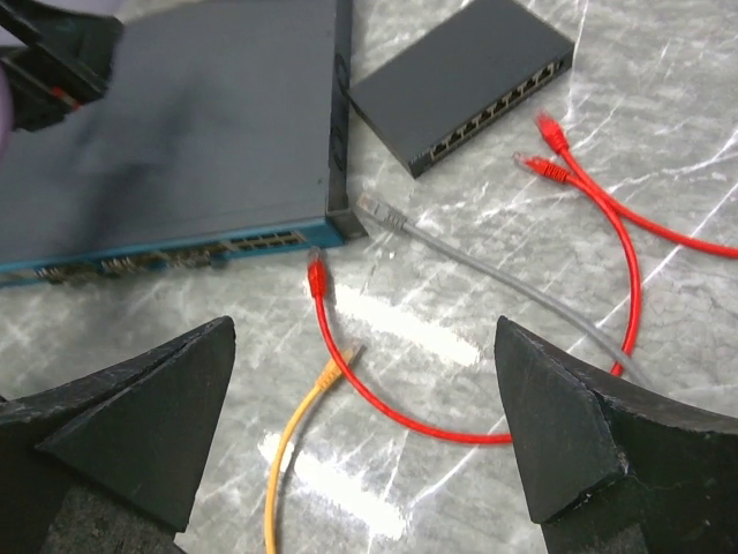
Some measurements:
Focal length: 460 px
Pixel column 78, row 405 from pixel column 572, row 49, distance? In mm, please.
Somewhere around 389 mm.
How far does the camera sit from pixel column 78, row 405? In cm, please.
Depth: 7.8 cm.
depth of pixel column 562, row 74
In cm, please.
Close to 36.7 cm.
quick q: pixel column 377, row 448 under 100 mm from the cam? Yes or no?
No
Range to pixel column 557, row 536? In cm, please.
9.7 cm or so.
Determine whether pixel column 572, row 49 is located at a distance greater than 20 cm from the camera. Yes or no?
Yes
